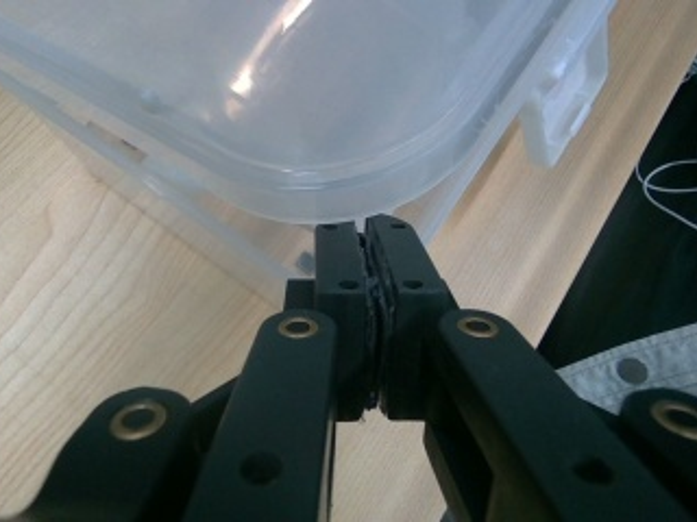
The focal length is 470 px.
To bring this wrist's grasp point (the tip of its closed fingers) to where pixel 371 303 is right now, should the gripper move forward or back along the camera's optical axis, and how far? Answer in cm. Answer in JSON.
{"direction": "back", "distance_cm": 2.0}

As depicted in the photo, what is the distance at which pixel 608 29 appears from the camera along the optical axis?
1.063ft

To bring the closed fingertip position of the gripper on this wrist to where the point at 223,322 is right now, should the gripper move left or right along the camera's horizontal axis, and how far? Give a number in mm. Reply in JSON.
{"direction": "left", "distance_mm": 69}

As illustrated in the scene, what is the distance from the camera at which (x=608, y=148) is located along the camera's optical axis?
0.990ft

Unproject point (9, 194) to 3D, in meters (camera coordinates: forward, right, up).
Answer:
(0.240, -0.179, 0.035)

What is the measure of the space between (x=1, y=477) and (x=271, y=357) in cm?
22.2

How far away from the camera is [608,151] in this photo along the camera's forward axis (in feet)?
0.99

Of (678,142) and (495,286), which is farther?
(678,142)

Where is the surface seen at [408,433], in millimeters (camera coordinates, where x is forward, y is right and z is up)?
(243, 30, -89)

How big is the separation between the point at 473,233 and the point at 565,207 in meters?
0.06

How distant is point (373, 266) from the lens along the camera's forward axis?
0.346ft

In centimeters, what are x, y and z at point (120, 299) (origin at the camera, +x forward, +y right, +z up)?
(23.6, -11.7, -2.0)

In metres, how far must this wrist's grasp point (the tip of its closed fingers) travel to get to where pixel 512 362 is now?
0.05

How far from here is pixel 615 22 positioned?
0.33 m

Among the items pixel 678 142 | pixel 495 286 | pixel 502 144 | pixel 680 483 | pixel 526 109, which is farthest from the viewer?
pixel 678 142

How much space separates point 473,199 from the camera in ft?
0.92

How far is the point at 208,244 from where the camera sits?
9.60 inches

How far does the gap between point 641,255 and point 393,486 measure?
0.22 m

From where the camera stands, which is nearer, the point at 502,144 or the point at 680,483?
the point at 680,483

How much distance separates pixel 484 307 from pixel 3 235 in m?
0.26

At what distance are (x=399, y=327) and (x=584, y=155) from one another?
0.26 metres

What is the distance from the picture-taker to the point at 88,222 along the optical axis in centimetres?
24.2

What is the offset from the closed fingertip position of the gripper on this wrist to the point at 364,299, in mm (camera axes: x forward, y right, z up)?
(-25, -1, -5)

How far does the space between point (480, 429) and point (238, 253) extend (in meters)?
0.20

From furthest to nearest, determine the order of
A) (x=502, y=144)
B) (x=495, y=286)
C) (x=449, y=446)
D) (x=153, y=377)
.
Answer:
1. (x=502, y=144)
2. (x=495, y=286)
3. (x=153, y=377)
4. (x=449, y=446)

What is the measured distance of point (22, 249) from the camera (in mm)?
234
